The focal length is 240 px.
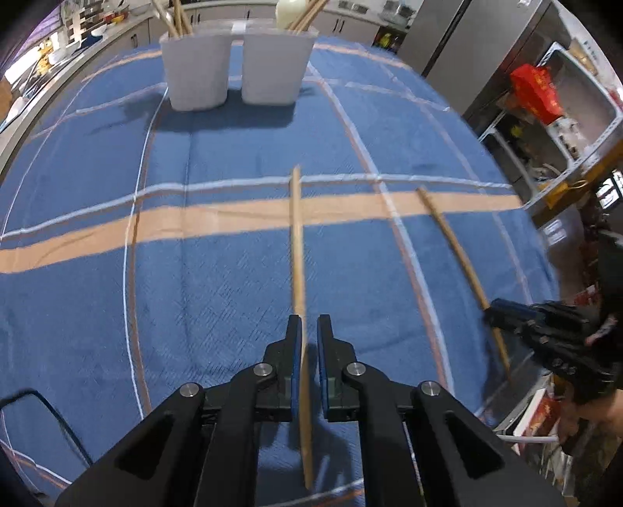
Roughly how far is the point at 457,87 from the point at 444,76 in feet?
0.482

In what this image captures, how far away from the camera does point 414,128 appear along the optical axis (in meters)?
0.277

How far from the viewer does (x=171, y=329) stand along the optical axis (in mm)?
124

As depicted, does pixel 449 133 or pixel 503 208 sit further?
pixel 449 133

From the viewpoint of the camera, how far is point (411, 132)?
26.9cm

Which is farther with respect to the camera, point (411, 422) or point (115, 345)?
point (115, 345)

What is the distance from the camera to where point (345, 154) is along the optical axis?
21.6 cm

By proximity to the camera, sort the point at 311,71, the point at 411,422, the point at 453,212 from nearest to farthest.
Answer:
1. the point at 411,422
2. the point at 453,212
3. the point at 311,71

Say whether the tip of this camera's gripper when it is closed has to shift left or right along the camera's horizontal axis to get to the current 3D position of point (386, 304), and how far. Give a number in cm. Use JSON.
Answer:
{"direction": "right", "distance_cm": 5.5}

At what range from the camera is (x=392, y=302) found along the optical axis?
0.165 meters

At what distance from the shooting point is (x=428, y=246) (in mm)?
194

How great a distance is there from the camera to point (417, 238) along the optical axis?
0.638ft

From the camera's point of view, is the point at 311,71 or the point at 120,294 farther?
the point at 311,71

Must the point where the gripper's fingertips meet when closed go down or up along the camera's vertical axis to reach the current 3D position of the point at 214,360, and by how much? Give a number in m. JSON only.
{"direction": "down", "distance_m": 0.025}

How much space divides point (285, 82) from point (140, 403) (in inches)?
11.87

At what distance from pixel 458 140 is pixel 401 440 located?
1.368 feet

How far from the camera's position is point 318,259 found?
0.543ft

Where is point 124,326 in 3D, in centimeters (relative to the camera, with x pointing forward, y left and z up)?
(11.5, 11.9, -4.3)

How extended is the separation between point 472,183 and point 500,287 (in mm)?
149

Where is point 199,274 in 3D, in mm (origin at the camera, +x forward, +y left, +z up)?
(142, 71, -9)

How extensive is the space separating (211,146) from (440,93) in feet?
5.538

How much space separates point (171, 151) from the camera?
174 millimetres

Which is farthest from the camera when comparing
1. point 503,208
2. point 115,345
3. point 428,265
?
point 503,208

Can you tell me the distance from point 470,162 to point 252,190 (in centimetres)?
32.3

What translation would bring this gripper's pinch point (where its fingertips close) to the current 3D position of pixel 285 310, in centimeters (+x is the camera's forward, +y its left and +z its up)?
(1.6, 1.5, 0.3)

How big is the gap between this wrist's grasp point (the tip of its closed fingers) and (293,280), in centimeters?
3.5

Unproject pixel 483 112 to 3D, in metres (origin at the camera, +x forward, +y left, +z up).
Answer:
(0.999, -1.094, 0.936)
